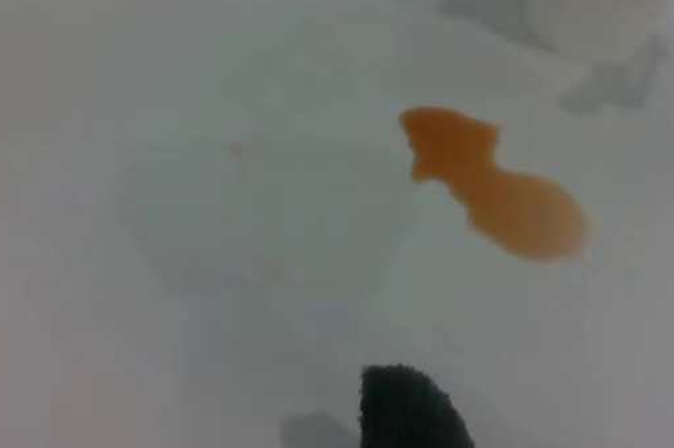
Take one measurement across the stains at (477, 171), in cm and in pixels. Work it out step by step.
True size ≈ 8.2 cm
Opposite edges: (403, 113), (579, 250)
Size in pixels = √((579 − 403)² + (250 − 113)²) = 223 px
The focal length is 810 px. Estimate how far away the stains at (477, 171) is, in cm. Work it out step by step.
Distance = focal length × true size / size in pixels = 810 × 8.2 / 223 = 29.8 cm
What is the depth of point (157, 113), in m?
0.29
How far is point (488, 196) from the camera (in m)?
0.30
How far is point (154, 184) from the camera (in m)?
0.27
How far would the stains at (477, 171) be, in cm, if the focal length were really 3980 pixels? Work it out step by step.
Distance = focal length × true size / size in pixels = 3980 × 8.2 / 223 = 146.3 cm
